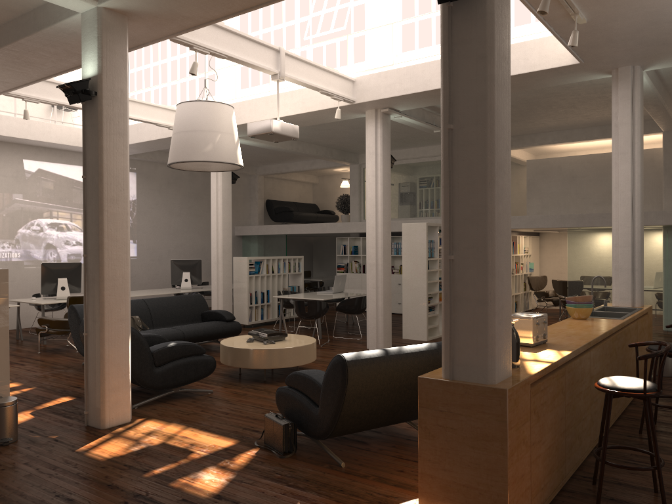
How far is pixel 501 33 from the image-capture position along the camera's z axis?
4.19 m

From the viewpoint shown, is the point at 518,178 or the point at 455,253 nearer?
the point at 455,253

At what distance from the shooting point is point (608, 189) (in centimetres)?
1587

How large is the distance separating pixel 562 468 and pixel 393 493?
4.88ft

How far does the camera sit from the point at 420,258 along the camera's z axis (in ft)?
43.7

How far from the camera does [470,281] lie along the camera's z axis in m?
4.17

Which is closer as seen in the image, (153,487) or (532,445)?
(532,445)

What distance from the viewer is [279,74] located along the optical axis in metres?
9.65

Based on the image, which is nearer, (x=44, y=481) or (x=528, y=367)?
(x=528, y=367)

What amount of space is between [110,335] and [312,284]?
1736 cm

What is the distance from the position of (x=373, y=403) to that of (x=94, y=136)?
449 cm

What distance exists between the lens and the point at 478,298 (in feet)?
13.6

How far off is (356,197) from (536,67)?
11.0 metres

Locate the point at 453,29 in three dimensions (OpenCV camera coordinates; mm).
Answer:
(850, -1617, 4224)

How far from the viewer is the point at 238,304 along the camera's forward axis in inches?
615

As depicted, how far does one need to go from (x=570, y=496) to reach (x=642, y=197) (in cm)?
613

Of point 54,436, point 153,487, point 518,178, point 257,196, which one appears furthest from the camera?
point 257,196

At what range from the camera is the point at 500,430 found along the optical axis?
4.00 meters

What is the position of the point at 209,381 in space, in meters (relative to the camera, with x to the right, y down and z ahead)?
(-2.03, 2.08, 9.36)

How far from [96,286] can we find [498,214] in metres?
4.92

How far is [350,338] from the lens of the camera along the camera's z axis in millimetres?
13644

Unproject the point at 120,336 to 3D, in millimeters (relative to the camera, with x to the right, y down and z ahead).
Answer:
(-2616, 1031, 7063)

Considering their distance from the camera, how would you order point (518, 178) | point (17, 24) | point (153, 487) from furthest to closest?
point (518, 178) > point (17, 24) > point (153, 487)
